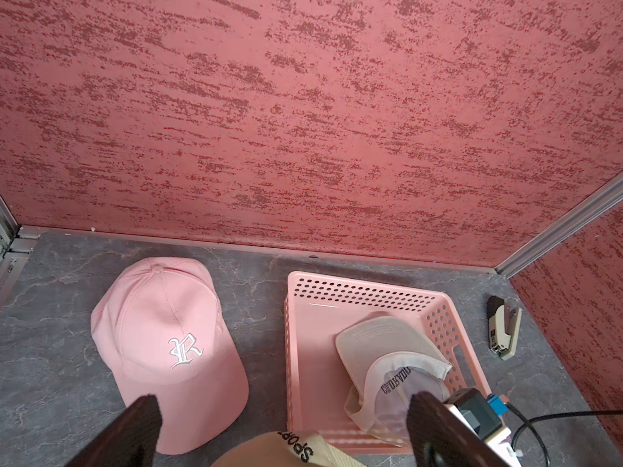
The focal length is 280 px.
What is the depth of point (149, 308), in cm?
36.9
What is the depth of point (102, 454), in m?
0.069
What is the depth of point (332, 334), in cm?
53.3
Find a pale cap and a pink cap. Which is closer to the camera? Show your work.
Pale cap: pixel (390, 360), depth ≈ 50.6 cm
Pink cap: pixel (167, 337), depth ≈ 36.3 cm
Depths: 36.3 < 50.6
Closer to the camera: pink cap
